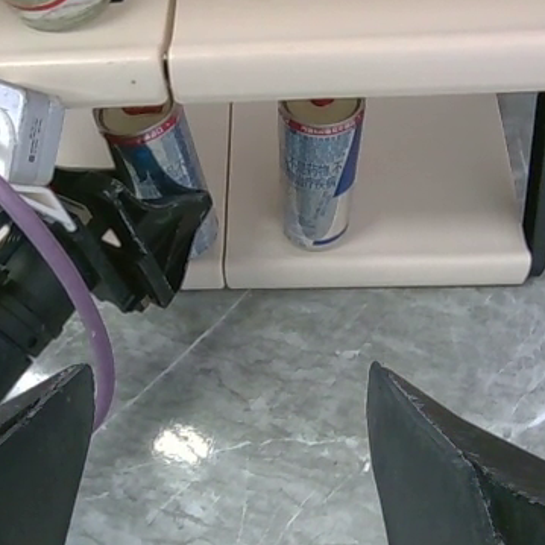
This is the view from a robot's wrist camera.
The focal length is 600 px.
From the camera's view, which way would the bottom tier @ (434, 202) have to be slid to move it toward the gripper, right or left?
Left.

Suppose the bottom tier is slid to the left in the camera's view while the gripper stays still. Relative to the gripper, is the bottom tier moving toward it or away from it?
Toward it.

